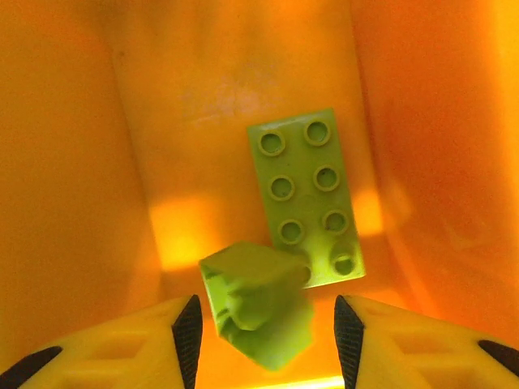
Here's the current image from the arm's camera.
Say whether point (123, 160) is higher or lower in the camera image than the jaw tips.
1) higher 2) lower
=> 1
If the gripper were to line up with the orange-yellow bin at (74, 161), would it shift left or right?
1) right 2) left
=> 2
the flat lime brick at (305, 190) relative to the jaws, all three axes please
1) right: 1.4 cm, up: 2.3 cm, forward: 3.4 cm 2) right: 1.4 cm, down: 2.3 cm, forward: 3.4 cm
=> 1
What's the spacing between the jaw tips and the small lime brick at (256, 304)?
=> 0.4 cm.
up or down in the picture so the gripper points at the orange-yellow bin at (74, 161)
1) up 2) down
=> 1
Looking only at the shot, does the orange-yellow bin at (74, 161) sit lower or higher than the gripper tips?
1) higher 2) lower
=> 1
